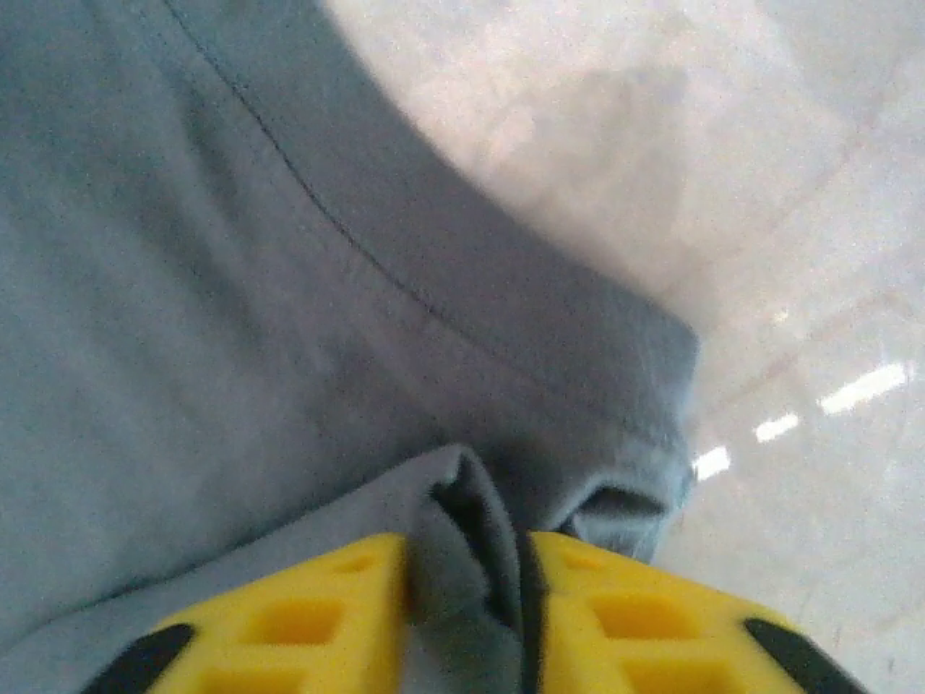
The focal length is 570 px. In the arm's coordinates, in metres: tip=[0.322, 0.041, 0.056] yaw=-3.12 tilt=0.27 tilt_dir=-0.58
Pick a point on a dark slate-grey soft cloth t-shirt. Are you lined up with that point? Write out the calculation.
Dark slate-grey soft cloth t-shirt: at (265, 304)
Spot straight below the gripper: (464, 563)
Gap right in the picture: about -0.053 m
Gap up in the picture: about 0.034 m
Picture right, in the arm's axes = (cos(yaw), sin(yaw)) = (cos(-3.12), sin(-3.12)) = (-1.000, -0.022)
Picture up, in the arm's axes = (-sin(yaw), cos(yaw)) = (0.022, -1.000)
Move = gap right * picture right + gap up * picture up = -0.053 * (-1.000, -0.022) + 0.034 * (0.022, -1.000) = (0.054, -0.033) m
Goal = tip + move = (0.322, 0.041) + (0.054, -0.033) = (0.376, 0.008) m
Length of the move = sqrt(0.054^2 + (-0.033)^2) = 0.063 m
Lined up (within 0.02 m)? 0.063 >= 0.02, so no
